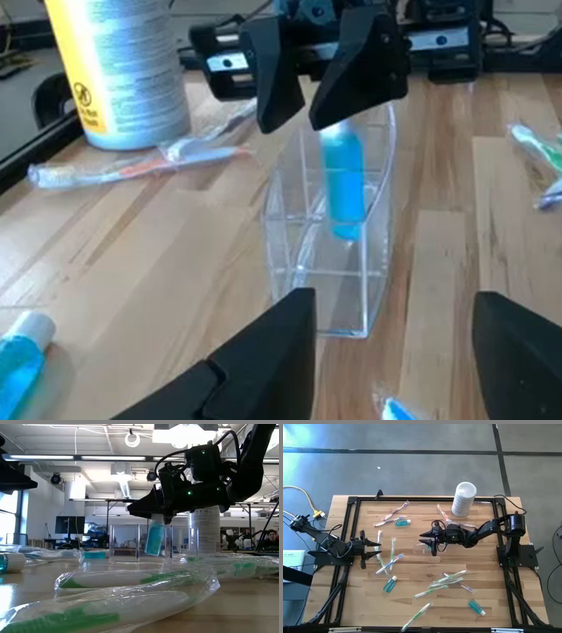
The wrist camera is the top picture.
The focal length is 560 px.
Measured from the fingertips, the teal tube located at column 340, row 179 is 263 mm away.
